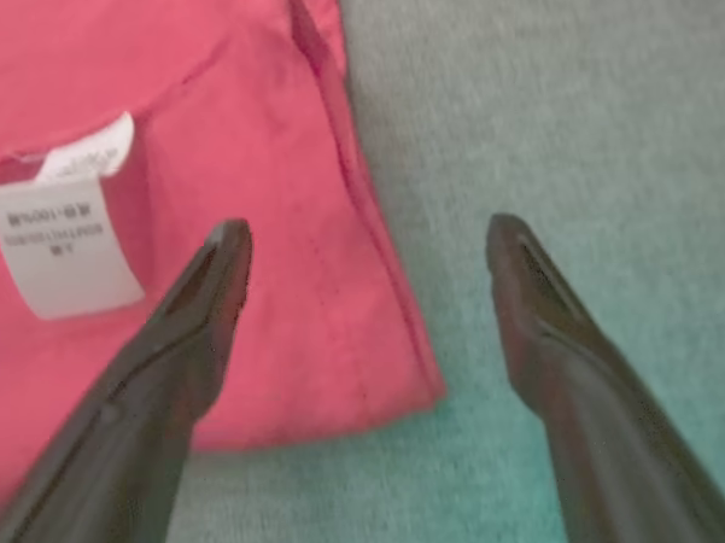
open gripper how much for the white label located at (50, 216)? About 25 mm
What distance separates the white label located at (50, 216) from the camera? About 124 mm
